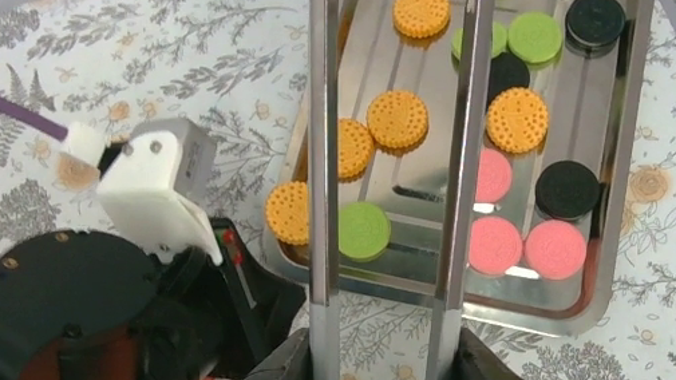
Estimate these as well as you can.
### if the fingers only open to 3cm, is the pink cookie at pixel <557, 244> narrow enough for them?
No.

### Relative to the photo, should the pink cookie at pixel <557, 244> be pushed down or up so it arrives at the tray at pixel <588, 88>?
up

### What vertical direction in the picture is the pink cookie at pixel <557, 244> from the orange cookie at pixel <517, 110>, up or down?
down

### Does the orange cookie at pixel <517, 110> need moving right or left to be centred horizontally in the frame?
left

